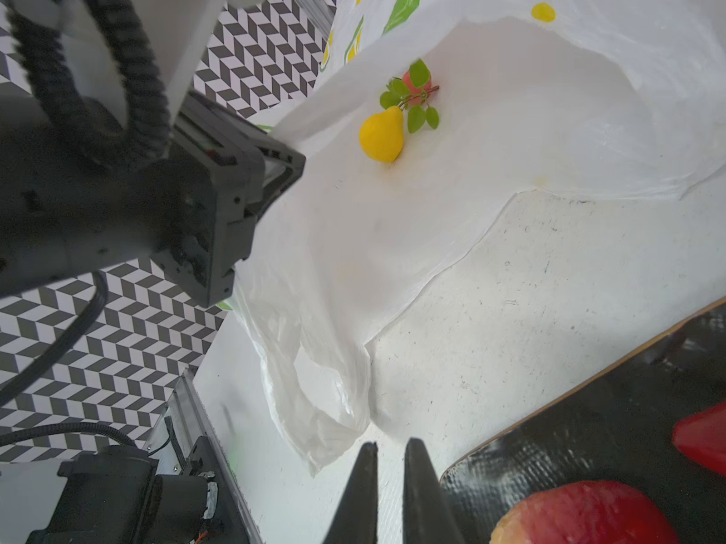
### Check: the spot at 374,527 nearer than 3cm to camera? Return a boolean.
False

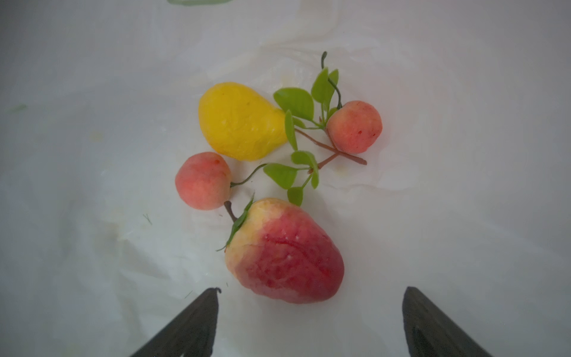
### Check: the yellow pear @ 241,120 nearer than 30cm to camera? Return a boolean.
True

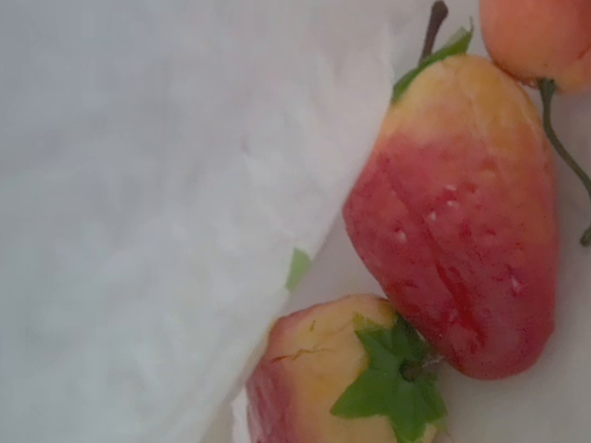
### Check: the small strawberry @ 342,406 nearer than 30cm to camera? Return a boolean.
True

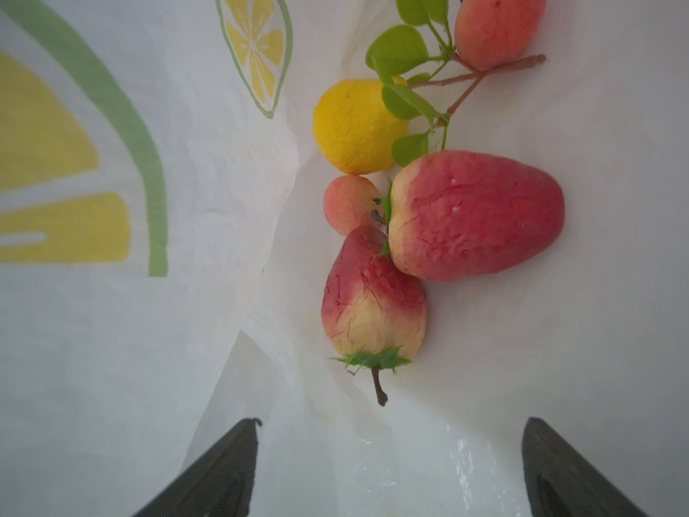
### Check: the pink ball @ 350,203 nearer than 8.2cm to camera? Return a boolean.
False

